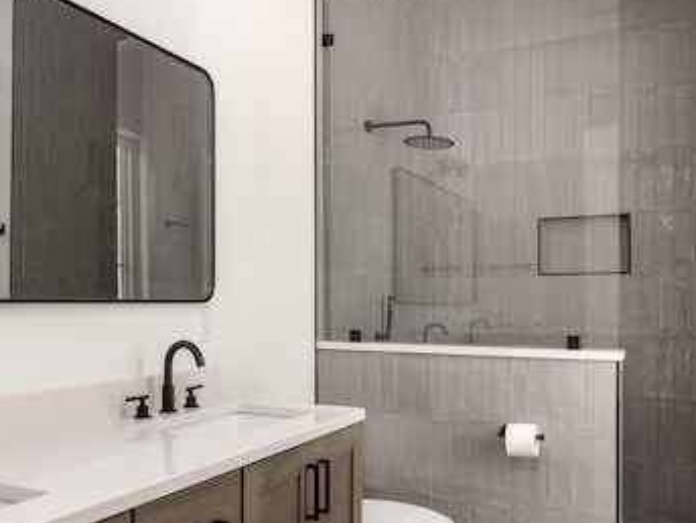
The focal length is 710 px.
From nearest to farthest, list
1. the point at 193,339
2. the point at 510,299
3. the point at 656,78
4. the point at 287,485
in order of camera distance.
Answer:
the point at 287,485 → the point at 193,339 → the point at 510,299 → the point at 656,78

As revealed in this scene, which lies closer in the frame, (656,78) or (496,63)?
(496,63)

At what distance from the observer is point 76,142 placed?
1.77 meters

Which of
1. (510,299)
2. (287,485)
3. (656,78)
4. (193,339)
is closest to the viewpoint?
(287,485)

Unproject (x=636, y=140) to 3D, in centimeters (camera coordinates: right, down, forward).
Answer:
(129, -53, 314)

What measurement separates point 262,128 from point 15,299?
114 centimetres

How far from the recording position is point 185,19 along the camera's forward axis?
7.08 feet

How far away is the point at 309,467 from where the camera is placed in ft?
5.46

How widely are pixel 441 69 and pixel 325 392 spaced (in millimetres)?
1296

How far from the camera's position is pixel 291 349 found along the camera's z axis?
2.58 m

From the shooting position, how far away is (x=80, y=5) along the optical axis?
1.80 metres

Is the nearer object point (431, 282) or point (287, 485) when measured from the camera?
point (287, 485)

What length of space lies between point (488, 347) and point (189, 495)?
1441mm

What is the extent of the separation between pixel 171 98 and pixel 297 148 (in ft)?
2.28

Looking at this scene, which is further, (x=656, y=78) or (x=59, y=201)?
(x=656, y=78)

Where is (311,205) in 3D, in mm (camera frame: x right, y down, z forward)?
(-136, -207, 2749)

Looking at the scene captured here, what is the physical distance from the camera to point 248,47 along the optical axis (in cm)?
244

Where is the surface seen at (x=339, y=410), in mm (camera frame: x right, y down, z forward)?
(-21, 411, 1919)

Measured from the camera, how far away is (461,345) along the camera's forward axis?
252 cm

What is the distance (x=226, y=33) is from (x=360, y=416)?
129 cm

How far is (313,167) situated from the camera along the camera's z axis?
2777 millimetres

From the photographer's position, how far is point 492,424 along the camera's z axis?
241 centimetres

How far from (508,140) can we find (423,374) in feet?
2.93
